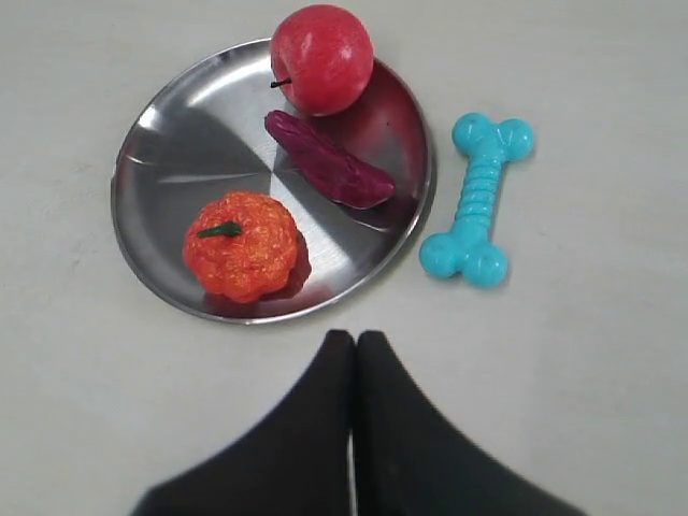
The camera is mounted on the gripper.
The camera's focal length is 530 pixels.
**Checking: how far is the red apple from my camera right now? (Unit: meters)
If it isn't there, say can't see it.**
Measured from the camera, the red apple is 0.390 meters away.

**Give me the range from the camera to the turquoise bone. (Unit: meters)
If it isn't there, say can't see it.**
The distance from the camera to the turquoise bone is 0.376 meters.

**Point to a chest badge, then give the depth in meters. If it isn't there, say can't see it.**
can't see it

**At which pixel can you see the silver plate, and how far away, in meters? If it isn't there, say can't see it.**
x=172, y=152, 0.450 meters

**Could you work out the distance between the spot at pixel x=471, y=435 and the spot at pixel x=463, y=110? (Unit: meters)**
The direct distance between the spot at pixel x=471, y=435 and the spot at pixel x=463, y=110 works out to 0.248 meters.

